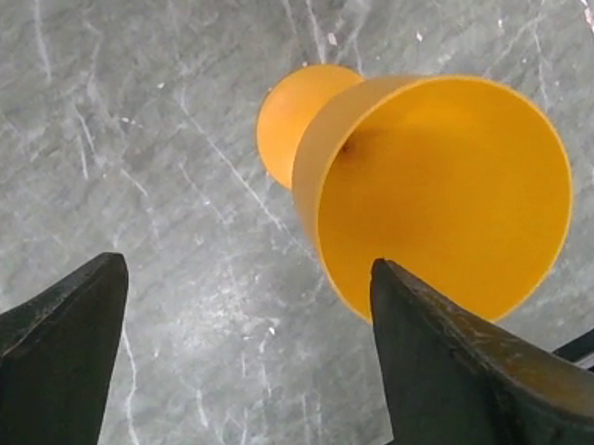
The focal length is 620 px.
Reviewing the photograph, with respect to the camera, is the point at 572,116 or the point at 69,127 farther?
the point at 572,116

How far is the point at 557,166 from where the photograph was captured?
197mm

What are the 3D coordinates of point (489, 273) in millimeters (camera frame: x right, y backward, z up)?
(66, -219, -17)

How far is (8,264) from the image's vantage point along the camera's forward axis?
336mm

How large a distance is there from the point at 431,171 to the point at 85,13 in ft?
0.626

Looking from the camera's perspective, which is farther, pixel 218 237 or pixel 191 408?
pixel 191 408

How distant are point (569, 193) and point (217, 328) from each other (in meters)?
0.230

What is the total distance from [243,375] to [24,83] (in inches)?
8.37

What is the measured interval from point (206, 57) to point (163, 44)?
0.023 metres

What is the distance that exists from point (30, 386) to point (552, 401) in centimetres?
6.9

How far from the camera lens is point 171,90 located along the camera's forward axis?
323 millimetres

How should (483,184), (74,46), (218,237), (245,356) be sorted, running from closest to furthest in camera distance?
(483,184) < (74,46) < (218,237) < (245,356)

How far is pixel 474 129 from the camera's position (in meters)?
0.236

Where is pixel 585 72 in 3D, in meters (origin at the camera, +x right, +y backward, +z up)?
(0.166, -0.361, 0.087)

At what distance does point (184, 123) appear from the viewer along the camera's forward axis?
0.329m

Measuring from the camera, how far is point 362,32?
0.332 m

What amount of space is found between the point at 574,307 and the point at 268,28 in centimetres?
26.3

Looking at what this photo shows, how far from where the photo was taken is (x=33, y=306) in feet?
0.347

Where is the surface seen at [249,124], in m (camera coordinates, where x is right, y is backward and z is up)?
(-0.026, -0.336, 0.054)

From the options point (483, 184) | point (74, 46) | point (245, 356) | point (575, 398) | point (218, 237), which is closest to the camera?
point (575, 398)

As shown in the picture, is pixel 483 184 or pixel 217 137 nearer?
pixel 483 184

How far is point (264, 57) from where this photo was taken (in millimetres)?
326

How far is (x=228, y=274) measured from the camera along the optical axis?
361 mm
